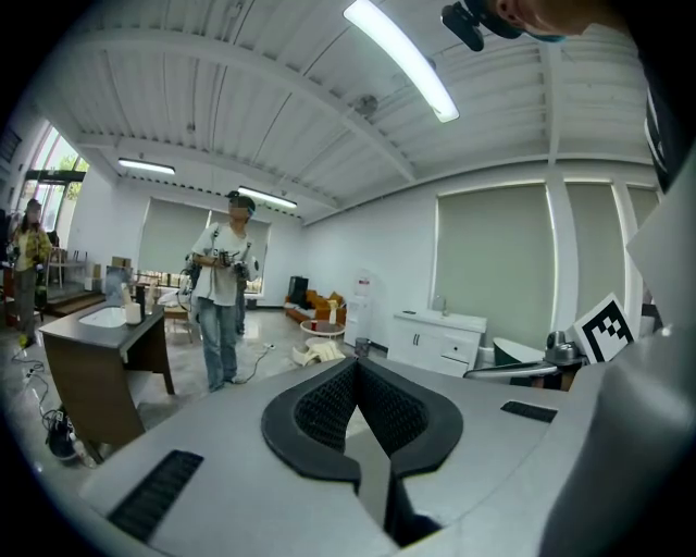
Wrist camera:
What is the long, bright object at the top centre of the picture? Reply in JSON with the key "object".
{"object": "ceiling light"}
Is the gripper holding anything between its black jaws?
No, the gripper doesn't appear to be holding anything.
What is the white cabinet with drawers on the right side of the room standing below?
A large window with its blind down
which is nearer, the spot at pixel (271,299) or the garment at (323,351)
The spot at pixel (271,299) and the garment at (323,351) differ in depth, and the closer of them is the garment at (323,351).
